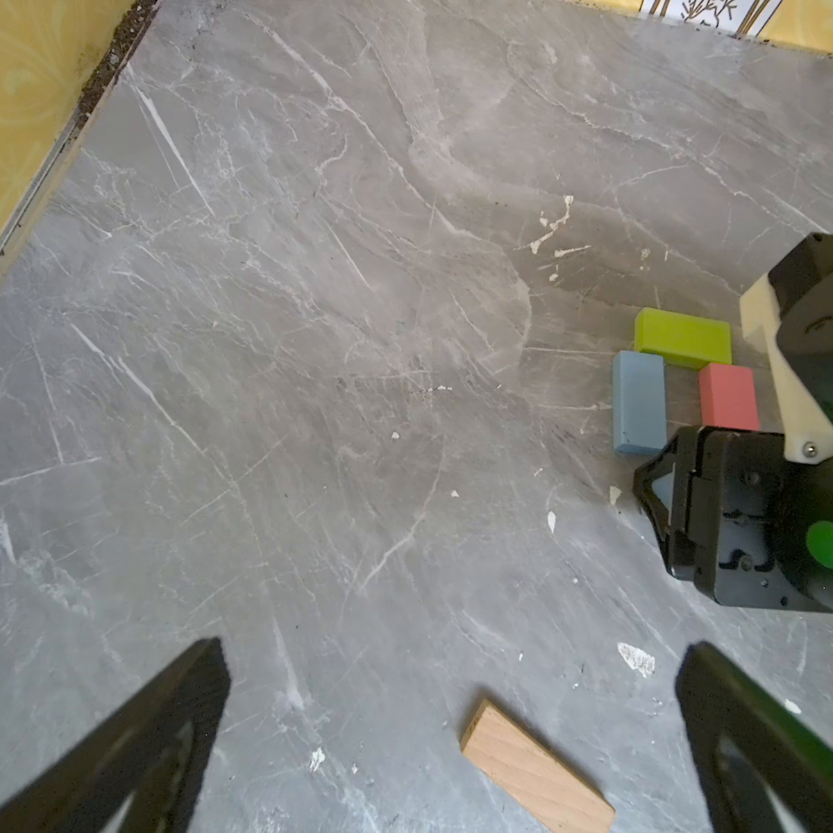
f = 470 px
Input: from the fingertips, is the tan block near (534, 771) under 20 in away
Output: Yes.
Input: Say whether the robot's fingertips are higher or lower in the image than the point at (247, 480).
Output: Lower.
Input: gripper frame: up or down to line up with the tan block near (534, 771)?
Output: Down.
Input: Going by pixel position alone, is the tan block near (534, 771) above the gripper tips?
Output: No.
